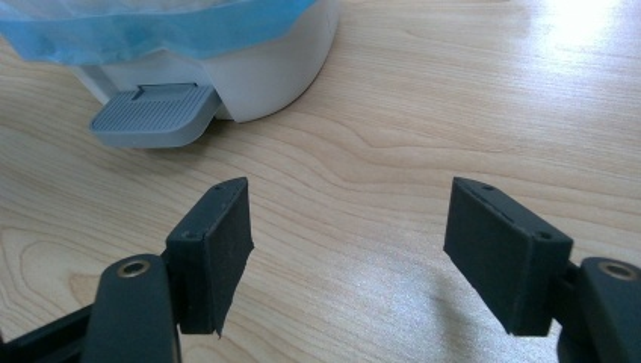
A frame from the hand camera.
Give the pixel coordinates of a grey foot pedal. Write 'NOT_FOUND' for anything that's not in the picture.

(156, 114)

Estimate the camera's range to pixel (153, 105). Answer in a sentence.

The depth is 0.178 metres.

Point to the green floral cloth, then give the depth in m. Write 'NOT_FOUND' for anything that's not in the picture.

NOT_FOUND

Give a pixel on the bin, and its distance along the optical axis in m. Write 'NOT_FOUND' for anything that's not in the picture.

(256, 68), 0.169 metres

